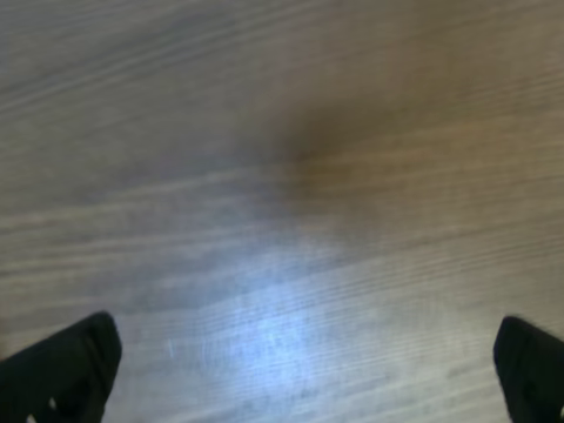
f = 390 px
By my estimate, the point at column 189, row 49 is twenty-nine centimetres from the camera.
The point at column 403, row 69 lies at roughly twenty-seven centimetres from the camera.
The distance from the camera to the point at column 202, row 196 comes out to twenty-eight centimetres.
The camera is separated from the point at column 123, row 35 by twenty-nine centimetres.
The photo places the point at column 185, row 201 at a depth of twenty-eight centimetres.
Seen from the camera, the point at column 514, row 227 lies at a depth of twenty-six centimetres.
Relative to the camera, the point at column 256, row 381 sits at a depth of twenty-seven centimetres.
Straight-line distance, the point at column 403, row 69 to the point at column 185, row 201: eighteen centimetres.
